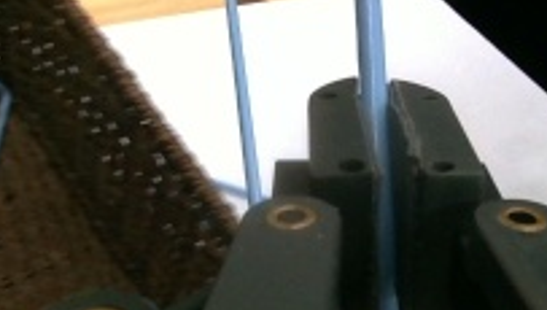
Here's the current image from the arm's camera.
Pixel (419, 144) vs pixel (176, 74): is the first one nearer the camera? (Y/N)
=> Y.
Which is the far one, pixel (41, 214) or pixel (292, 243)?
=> Farther: pixel (41, 214)
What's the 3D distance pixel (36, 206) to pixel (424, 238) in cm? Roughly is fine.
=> 30 cm or so.
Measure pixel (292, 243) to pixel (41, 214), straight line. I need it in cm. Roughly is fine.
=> Estimated: 30 cm.
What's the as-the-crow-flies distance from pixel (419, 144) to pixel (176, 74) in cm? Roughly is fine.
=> Roughly 39 cm.
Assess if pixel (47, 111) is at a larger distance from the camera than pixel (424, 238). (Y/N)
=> Y.
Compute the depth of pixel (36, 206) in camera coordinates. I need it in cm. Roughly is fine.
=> Depth: 35 cm.
